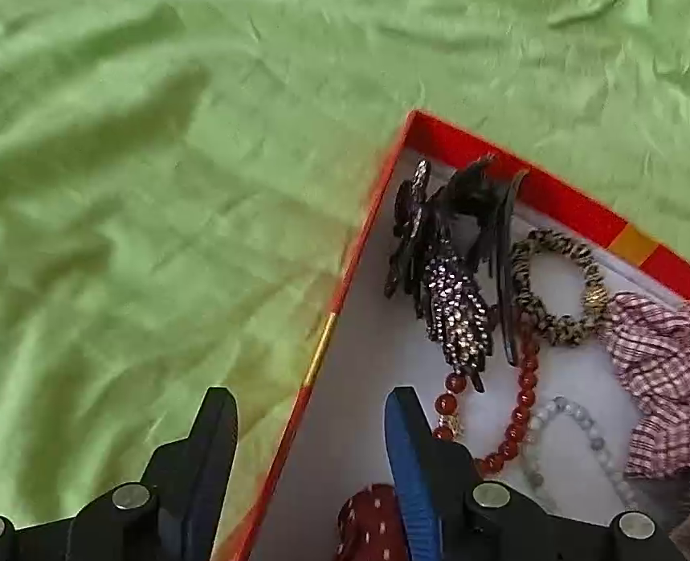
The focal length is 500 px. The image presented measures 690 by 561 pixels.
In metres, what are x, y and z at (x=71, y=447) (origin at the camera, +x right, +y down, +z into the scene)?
(-0.080, 0.050, 0.124)

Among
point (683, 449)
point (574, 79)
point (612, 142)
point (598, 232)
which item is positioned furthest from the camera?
point (574, 79)

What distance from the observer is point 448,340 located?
175mm

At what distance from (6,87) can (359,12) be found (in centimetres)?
21.4

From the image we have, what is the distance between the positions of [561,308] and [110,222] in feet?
0.625

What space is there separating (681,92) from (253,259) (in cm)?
47.9

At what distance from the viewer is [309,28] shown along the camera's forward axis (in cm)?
25.2

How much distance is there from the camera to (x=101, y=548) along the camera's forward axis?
60 mm

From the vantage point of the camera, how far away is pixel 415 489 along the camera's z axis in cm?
8.6

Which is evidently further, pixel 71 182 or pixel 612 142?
pixel 612 142

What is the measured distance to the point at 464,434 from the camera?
16.6 centimetres

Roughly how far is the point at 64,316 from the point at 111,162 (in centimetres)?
6.8

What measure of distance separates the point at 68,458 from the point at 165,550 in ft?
0.255

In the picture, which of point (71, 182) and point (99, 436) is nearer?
point (99, 436)

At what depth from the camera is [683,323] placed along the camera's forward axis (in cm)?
18.4

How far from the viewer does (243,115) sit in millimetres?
209

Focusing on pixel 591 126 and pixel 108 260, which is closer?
pixel 108 260

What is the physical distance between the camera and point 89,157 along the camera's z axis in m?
0.172

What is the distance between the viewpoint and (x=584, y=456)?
6.85 inches

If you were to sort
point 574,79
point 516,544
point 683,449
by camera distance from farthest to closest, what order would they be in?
1. point 574,79
2. point 683,449
3. point 516,544

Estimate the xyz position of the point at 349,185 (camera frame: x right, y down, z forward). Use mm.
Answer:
(2, -41, 210)

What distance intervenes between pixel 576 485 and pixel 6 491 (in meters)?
0.198

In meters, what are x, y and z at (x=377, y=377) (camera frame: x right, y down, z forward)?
(0.011, 0.033, 0.168)
